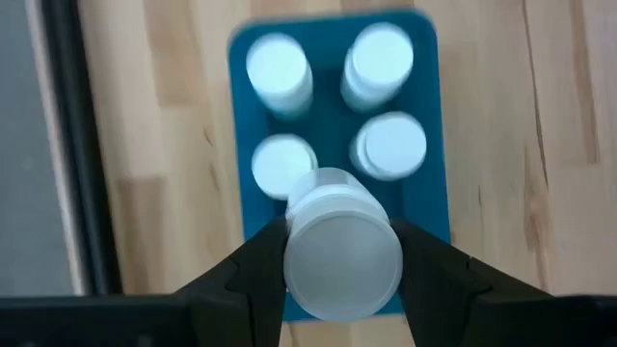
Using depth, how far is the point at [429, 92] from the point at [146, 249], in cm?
25.1 cm
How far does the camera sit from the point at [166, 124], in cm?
25.9 cm
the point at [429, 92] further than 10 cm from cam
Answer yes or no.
yes
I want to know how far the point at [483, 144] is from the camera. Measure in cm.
25.3 cm
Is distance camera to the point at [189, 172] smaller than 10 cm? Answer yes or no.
no
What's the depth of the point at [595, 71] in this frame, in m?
0.250 m
